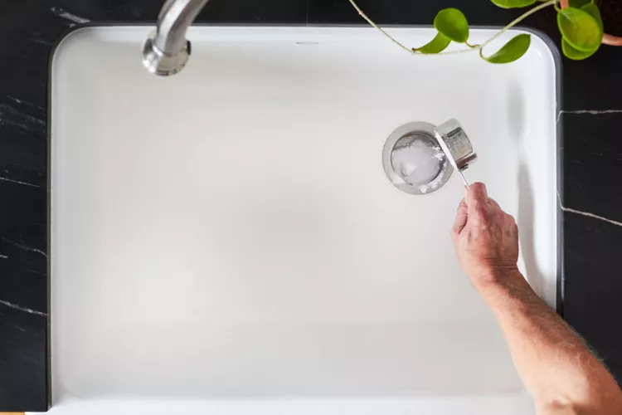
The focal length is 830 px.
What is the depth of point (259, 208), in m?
1.268
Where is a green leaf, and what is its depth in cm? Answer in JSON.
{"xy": [512, 50], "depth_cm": 104.8}
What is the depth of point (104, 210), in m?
1.246
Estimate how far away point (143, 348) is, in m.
1.243
